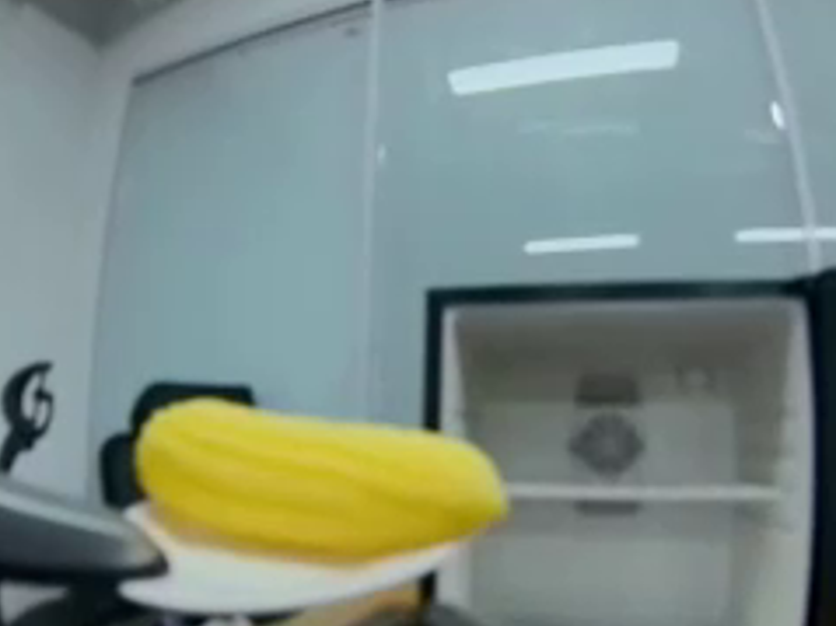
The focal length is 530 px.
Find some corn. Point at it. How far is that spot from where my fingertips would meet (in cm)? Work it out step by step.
Where the fingertips would meet: at (378, 601), depth ~ 10.7 cm
Corn: at (243, 477), depth ~ 17.9 cm
Ahead = object depth - fingertip depth = 17.9 - 10.7 = 7.2 cm
Right of the fingertips ~ -5.3 cm
Down from the fingertips ~ -0.9 cm
Straight-line distance = sqrt(ahead**2 + right**2 + down**2) = sqrt(7.2**2 + (-5.3)**2 + (-0.9)**2) = 9.0 cm
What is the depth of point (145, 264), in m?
1.63
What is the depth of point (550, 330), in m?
0.58
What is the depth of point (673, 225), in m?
1.07
